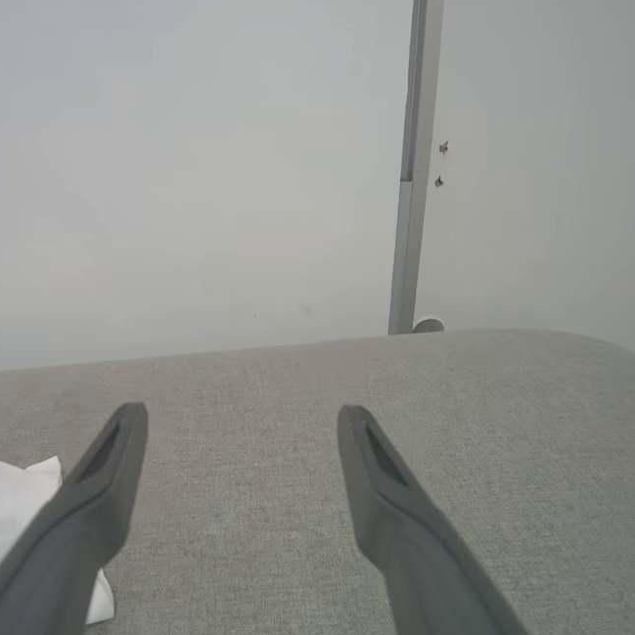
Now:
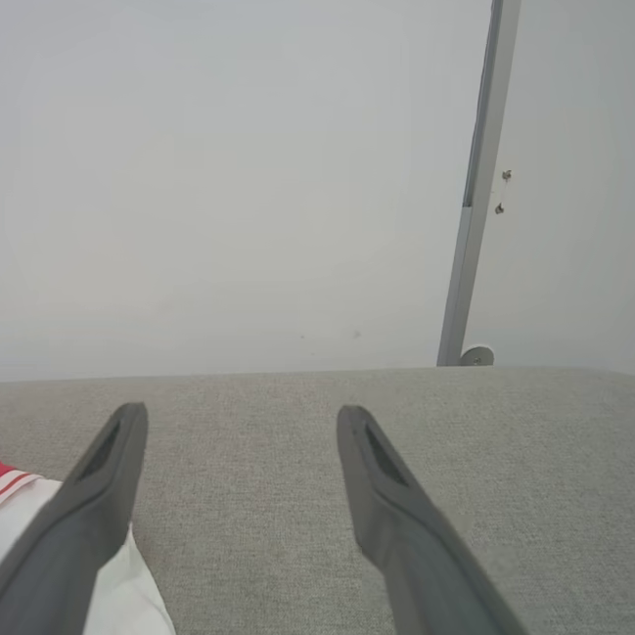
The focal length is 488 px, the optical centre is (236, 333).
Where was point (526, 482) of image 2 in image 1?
[459, 432]
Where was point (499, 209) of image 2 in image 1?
[439, 182]
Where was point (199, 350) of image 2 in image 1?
[153, 336]
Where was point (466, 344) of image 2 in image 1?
[417, 317]
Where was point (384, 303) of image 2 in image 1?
[332, 279]
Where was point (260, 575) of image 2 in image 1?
[199, 535]
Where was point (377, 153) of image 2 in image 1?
[315, 129]
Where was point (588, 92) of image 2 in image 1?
[516, 63]
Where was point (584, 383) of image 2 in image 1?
[519, 340]
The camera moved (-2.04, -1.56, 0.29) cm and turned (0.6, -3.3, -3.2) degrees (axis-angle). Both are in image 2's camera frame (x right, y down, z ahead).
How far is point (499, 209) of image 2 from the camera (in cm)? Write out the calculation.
In image 1: (439, 182)
Lens distortion: small
Corrected for the turn = (439, 182) rotated by (-0.6, 3.3, 3.2) degrees = (480, 196)
Shift in x = 480 − 499 = -19 px
Pixels from centre = 480 − 236 = 244 px
Depth = (focal length × move right − pixels from centre × move ahead) / shift = (488 × (-2.04) − 244 × 0.29) / (-19) = (-995.52 − 70.76) / (-19) = -1066.28 / (-19) = 56.1 cm
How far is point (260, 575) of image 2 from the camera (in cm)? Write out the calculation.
In image 1: (199, 535)
Lens distortion: small
Corrected for the turn = (199, 535) rotated by (-0.6, 3.3, 3.2) degrees = (216, 539)
Shift in x = 216 − 260 = -44 px
Pixels from centre = 216 − 236 = -20 px
Depth = (focal length × move right − pixels from centre × move ahead) / shift = (488 × (-2.04) − (-20) × 0.29) / (-44) = (-995.52 − (-5.8)) / (-44) = -989.72 / (-44) = 22.5 cm
